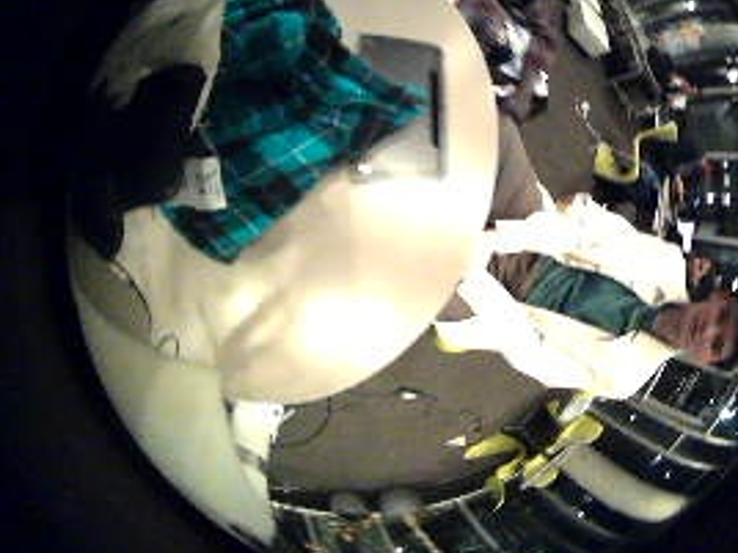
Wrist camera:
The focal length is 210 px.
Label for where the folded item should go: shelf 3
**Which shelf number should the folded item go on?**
Shelf 3

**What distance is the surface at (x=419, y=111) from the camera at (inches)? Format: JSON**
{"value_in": 8.5}

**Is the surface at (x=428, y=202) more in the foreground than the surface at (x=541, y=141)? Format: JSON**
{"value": true}

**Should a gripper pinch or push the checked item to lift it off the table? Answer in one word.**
Pinch

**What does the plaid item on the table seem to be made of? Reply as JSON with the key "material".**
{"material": "fabric"}

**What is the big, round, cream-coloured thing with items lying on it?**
A round table

